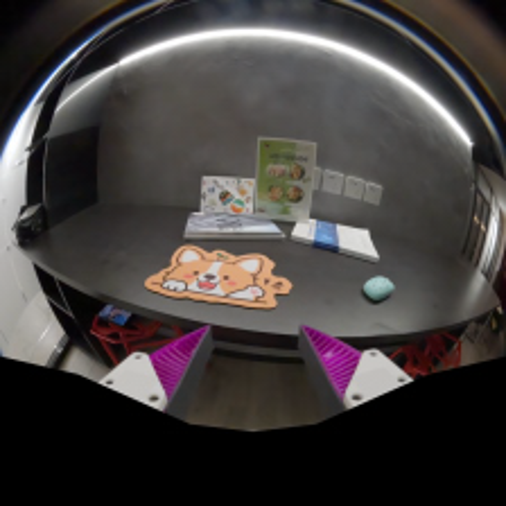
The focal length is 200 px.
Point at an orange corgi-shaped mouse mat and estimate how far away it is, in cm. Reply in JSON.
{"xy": [220, 276], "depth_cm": 39.1}
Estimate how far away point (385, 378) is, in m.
0.062
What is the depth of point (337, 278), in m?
0.440
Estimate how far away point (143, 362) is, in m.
0.086
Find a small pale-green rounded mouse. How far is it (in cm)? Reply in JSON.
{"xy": [378, 288], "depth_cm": 36.7}
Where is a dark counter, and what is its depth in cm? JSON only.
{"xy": [136, 238], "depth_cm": 51.2}
